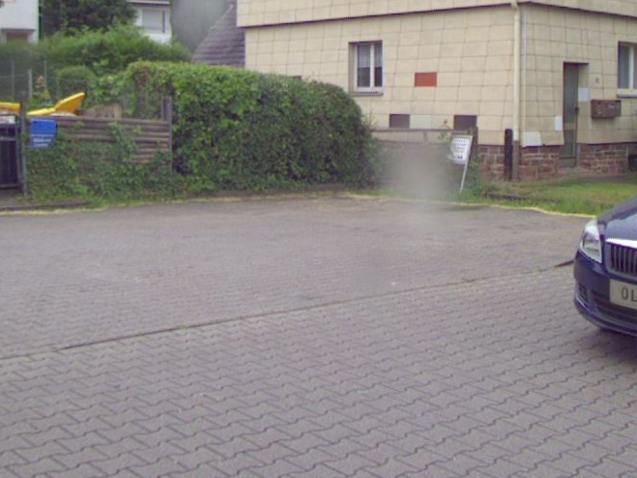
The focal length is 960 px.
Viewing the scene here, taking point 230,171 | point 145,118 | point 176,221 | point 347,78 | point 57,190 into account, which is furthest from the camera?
point 347,78

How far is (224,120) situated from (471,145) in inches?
171

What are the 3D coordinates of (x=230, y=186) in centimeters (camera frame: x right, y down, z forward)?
(-149, -85, 1607)

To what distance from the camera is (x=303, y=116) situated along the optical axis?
675 inches

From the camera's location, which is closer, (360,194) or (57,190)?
(57,190)

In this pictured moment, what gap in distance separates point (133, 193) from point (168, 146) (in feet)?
3.32

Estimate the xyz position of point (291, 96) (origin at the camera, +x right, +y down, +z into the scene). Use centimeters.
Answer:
(-49, -248, 1711)

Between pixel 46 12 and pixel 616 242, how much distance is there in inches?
1979

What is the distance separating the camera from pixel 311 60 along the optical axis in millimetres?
21286

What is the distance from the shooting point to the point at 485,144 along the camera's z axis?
18208 millimetres

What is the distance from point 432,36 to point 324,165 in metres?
3.53

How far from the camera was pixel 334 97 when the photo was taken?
1812 cm

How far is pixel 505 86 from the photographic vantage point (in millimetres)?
17771

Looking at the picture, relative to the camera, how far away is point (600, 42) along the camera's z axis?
62.4ft

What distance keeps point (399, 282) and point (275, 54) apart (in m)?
14.8

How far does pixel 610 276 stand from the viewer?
228 inches

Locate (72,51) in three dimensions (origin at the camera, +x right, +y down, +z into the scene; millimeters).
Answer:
(-7203, -5250, 27480)

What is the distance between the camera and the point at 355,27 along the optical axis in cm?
2028

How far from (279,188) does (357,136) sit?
2.34 meters

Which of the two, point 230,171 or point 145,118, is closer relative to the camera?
point 145,118

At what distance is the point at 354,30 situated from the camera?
66.6 ft

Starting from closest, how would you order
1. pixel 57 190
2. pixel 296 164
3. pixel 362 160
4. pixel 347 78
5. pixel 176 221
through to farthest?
pixel 176 221 → pixel 57 190 → pixel 296 164 → pixel 362 160 → pixel 347 78

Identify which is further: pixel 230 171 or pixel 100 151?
pixel 230 171
